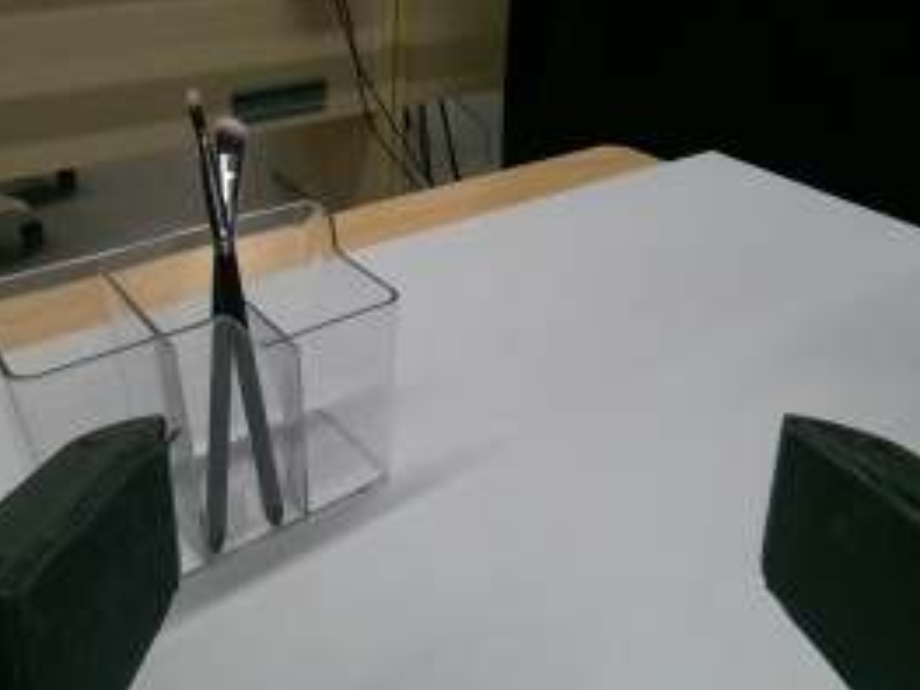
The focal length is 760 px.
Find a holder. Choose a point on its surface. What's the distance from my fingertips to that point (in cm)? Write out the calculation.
Where the fingertips would meet: pixel (457, 463), depth ≈ 11.4 cm
Holder: pixel (117, 373), depth ≈ 21.3 cm
Forward = object depth - fingertip depth = 21.3 - 11.4 = 9.9 cm
Right of the fingertips ≈ -8.7 cm
Down from the fingertips ≈ -1.9 cm
Distance = √(forward² + right² + down²) = √(9.9² + (-8.7)² + (-1.9)²) = 13.3 cm
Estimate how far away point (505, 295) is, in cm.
44.1
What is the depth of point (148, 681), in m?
0.240
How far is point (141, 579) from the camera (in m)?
0.085
